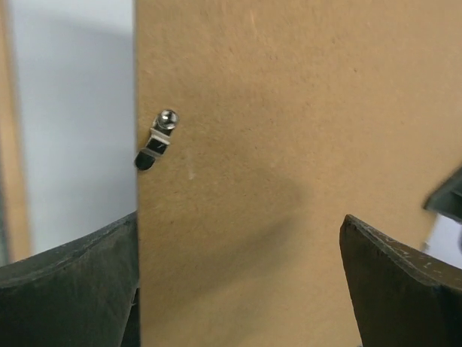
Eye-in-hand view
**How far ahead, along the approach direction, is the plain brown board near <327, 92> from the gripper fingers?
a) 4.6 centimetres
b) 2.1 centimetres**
a)

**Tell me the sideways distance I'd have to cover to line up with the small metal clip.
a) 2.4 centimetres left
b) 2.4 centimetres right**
a)

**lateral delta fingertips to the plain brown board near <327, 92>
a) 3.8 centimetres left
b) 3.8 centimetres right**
b)

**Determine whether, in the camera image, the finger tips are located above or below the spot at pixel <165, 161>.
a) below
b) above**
a)

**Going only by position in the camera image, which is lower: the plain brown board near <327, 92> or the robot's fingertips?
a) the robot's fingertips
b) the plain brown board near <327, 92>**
a)

